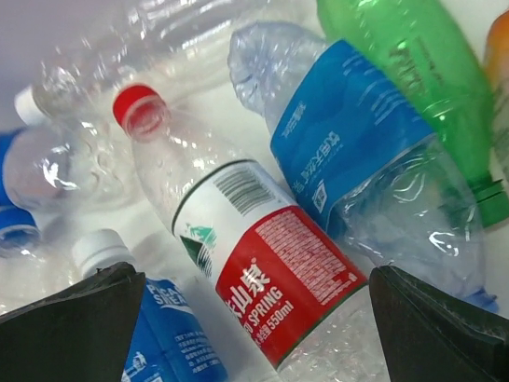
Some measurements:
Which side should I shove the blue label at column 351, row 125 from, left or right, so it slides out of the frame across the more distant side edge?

Right.

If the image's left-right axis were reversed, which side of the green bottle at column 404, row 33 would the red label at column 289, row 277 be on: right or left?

Right.

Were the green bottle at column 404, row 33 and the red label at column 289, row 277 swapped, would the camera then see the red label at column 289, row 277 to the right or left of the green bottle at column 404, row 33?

Right.

